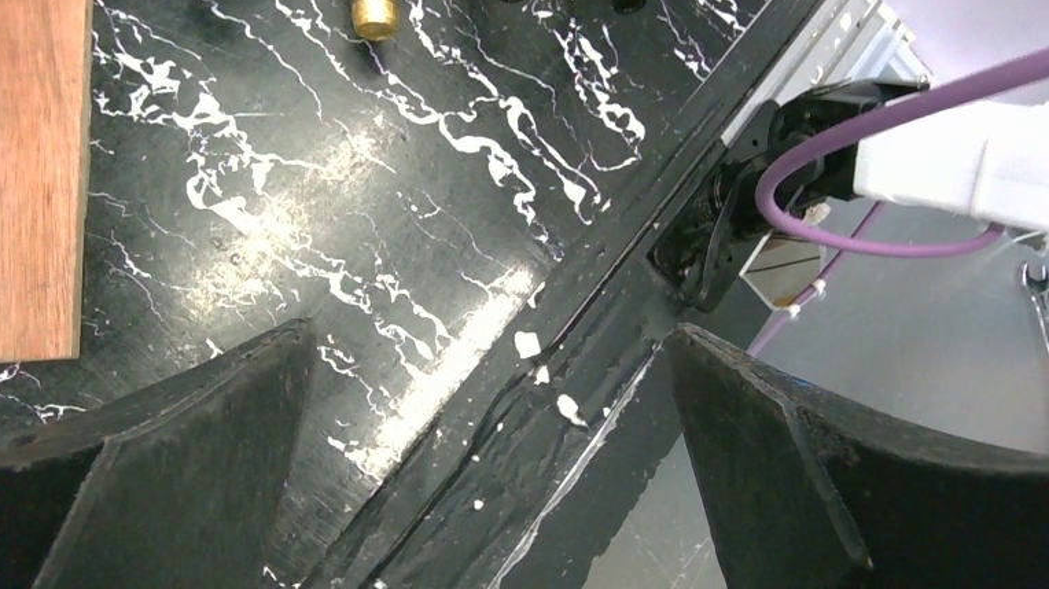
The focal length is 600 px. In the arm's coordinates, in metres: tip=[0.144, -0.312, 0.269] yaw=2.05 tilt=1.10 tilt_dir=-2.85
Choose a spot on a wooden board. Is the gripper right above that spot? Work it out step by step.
Wooden board: pixel (7, 77)
Going straight down, the gripper lands at: (365, 361)
Error right in the image ≈ -0.208 m
Error up in the image ≈ 0.154 m
Image right, in the arm's axes = (cos(yaw), sin(yaw)) = (cos(2.05), sin(2.05)) = (-0.461, 0.887)
Image up, in the arm's axes = (-sin(yaw), cos(yaw)) = (-0.887, -0.461)
Move = error right * image right + error up * image up = -0.208 * (-0.461, 0.887) + 0.154 * (-0.887, -0.461) = (-0.041, -0.255) m
New position = tip + move = (0.144, -0.312) + (-0.041, -0.255) = (0.103, -0.567) m
Length of the move = sqrt((-0.041)^2 + (-0.255)^2) = 0.258 m
Lined up (within 0.02 m)? 0.258 >= 0.02, so no
